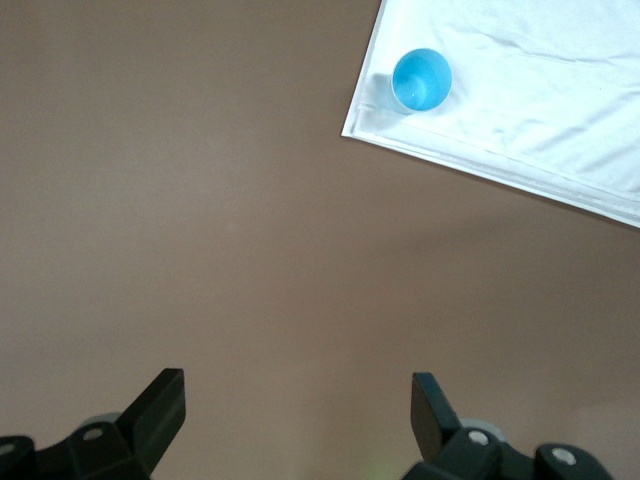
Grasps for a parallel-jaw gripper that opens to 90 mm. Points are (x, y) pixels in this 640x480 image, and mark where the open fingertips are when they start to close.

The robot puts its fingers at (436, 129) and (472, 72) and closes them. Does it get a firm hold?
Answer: No

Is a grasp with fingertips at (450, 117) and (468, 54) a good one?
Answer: No

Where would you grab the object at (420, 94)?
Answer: [[396, 58], [438, 107]]

